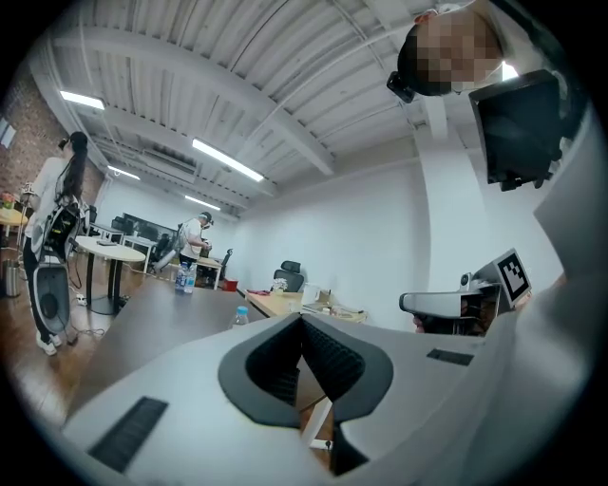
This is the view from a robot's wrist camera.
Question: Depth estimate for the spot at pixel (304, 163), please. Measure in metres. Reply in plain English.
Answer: 2.60 m from the camera.

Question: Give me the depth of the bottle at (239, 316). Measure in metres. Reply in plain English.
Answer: Roughly 0.38 m.

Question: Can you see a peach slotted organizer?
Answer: No

